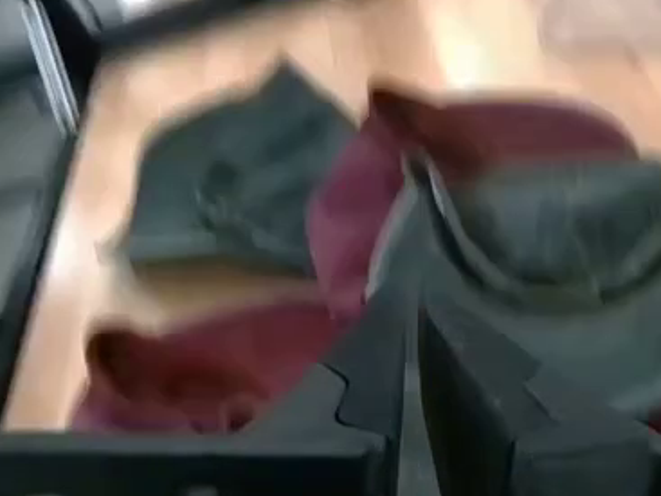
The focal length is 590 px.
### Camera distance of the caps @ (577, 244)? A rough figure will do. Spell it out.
thirty centimetres

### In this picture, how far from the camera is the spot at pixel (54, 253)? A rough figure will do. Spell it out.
fifty-one centimetres

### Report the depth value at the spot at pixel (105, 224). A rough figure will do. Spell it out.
fifty-one centimetres

